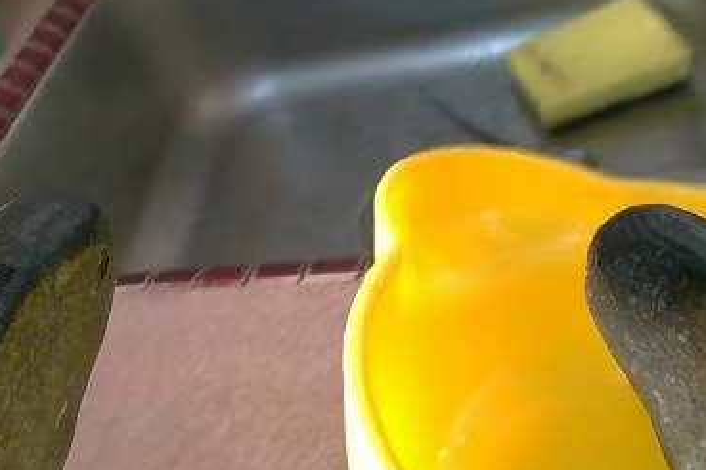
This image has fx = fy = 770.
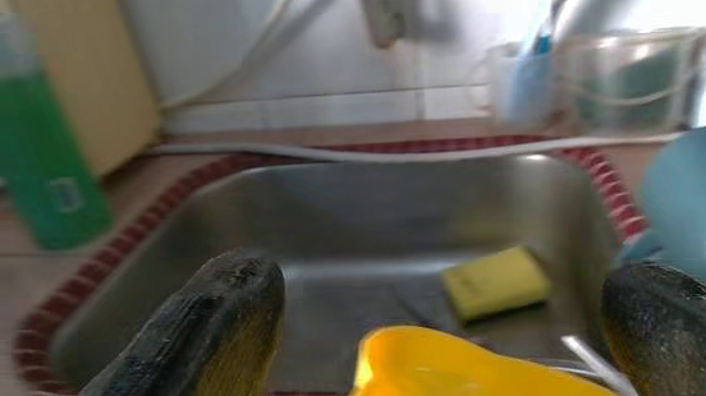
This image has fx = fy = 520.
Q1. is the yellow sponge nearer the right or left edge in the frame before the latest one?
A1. right

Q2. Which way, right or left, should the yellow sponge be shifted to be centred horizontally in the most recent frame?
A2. left

